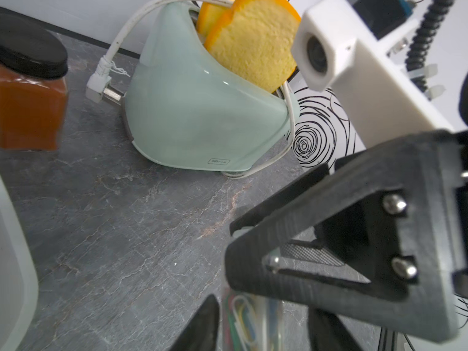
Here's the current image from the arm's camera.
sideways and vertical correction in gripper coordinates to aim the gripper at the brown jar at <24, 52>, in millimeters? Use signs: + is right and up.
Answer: -170, 102
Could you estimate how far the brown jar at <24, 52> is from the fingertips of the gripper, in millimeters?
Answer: 226
